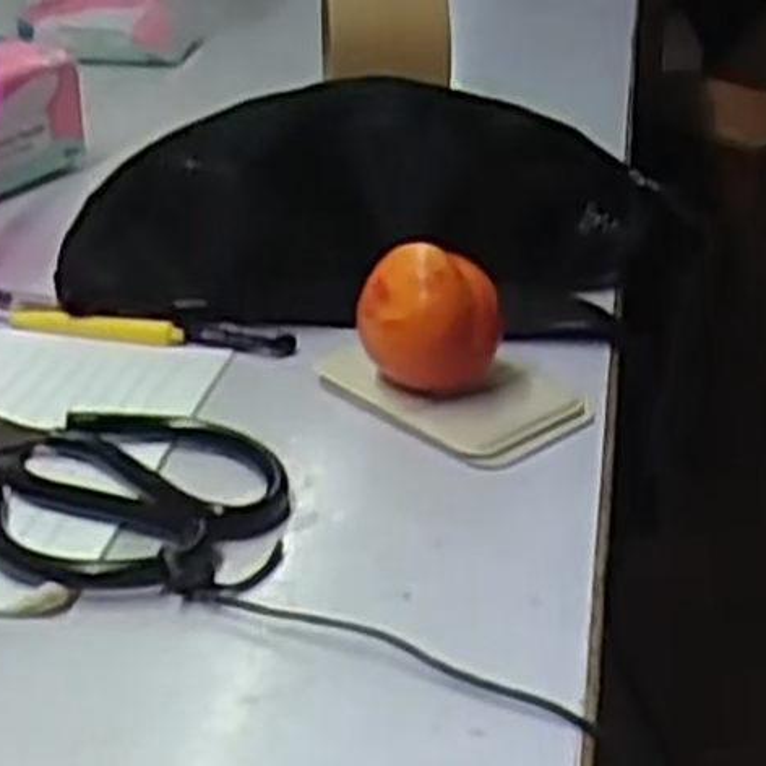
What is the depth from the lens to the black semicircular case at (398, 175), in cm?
59.7
